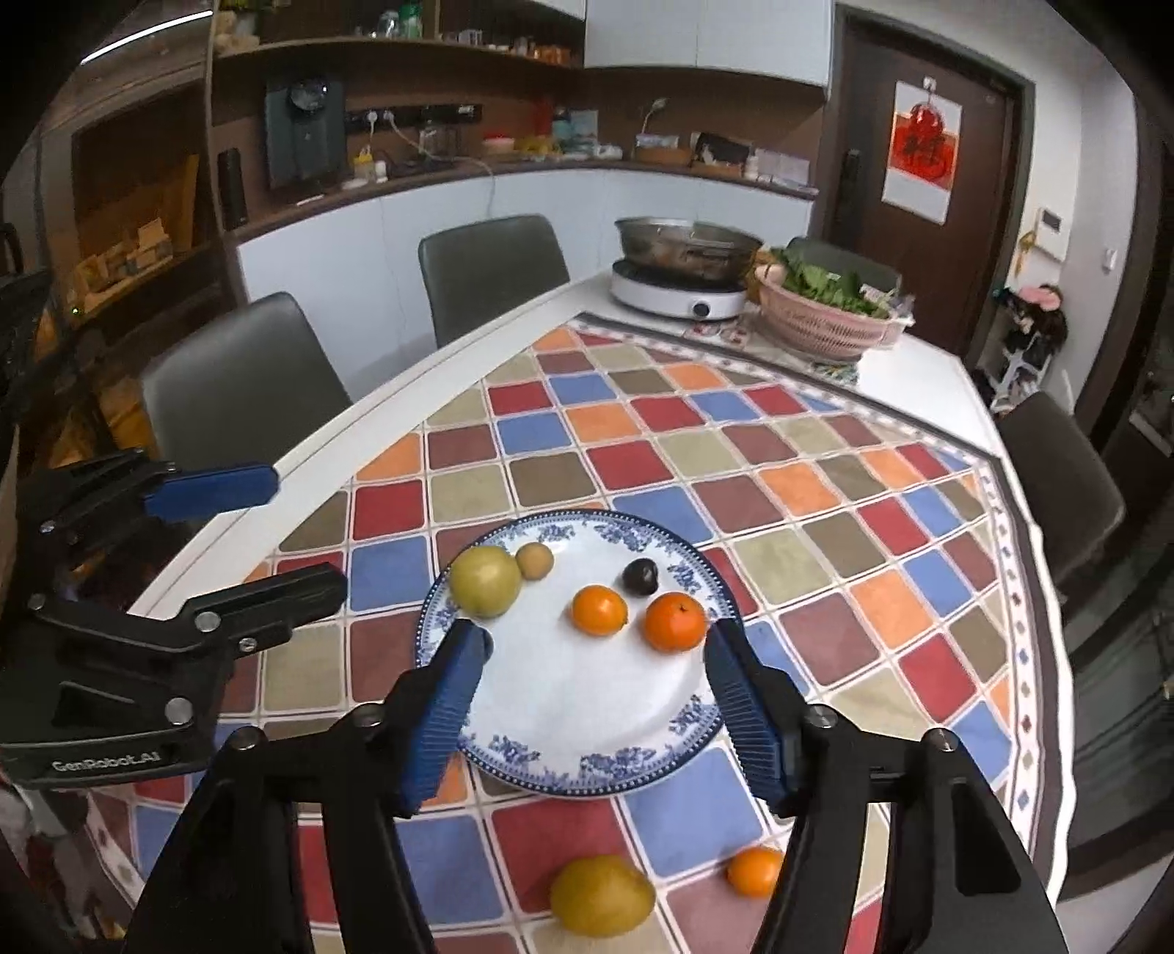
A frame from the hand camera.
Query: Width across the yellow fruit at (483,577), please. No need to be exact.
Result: roughly 5 centimetres
